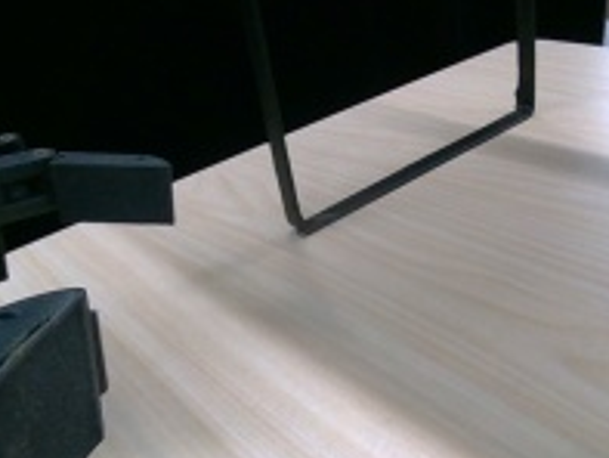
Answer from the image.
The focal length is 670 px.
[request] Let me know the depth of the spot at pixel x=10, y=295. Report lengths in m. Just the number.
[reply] 0.347
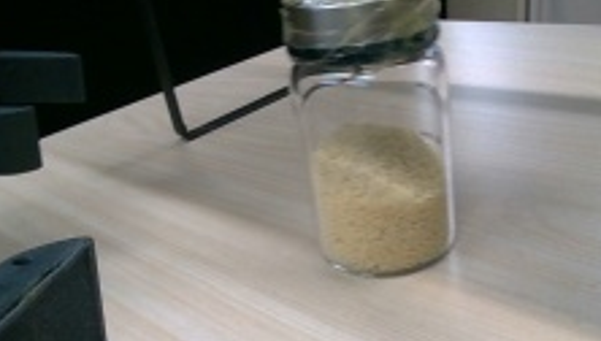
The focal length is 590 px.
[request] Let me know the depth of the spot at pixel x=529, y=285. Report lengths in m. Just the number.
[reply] 0.217
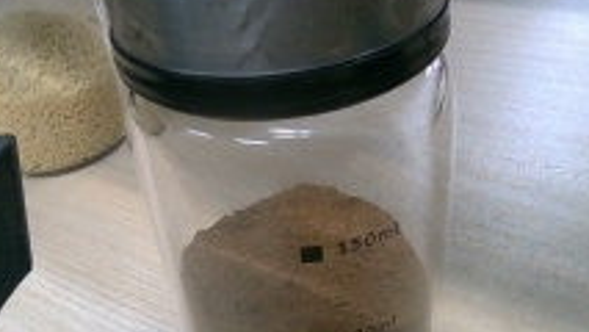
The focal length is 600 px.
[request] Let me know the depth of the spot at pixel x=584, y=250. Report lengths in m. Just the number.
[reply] 0.178
